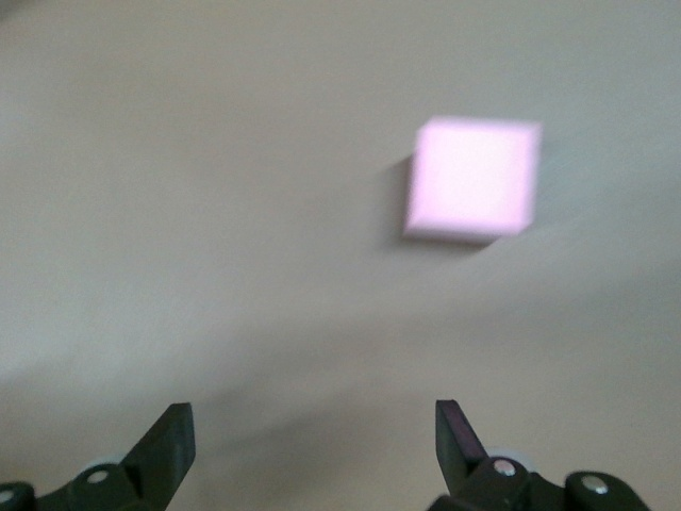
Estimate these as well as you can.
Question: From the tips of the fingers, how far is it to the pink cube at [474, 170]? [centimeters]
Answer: 15.5

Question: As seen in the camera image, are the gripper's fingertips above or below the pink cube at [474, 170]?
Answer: below

